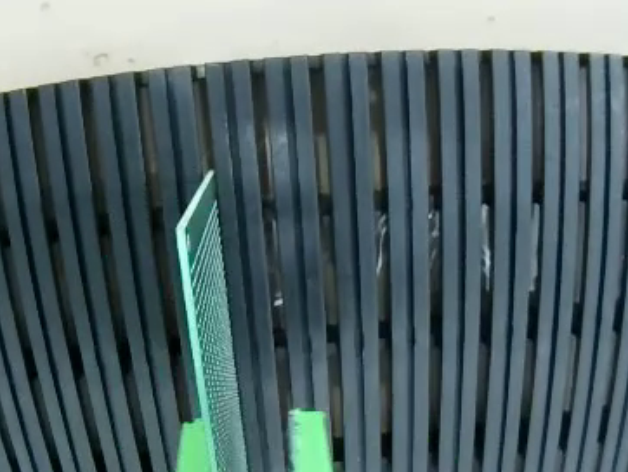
- Quick one: depth of the spot at pixel [384, 169]? Roughly is fine.
- About 179 millimeters.
- Please report the distance between the lens and the spot at pixel [96, 203]. Roughly is fine.
- About 174 millimeters.
- Camera-to-spot at pixel [61, 139] range? Roughly is fine.
- About 167 millimeters.
